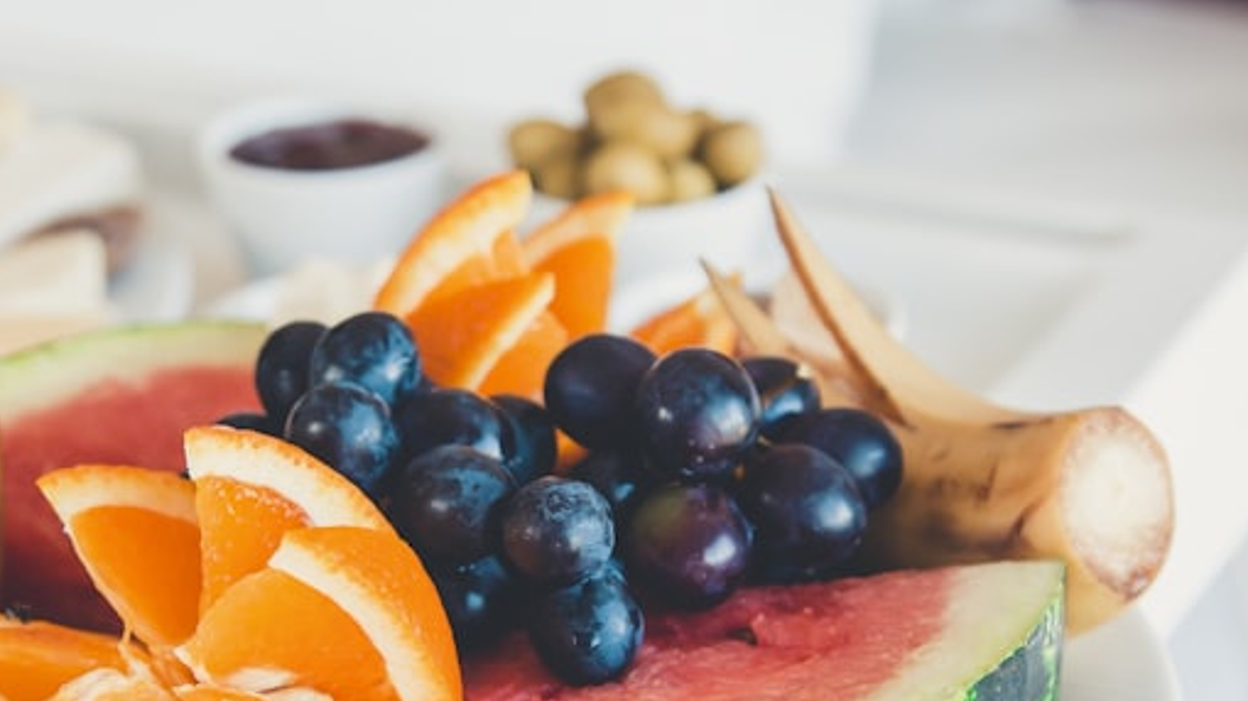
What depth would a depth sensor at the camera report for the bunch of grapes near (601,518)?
Approximately 626 mm.
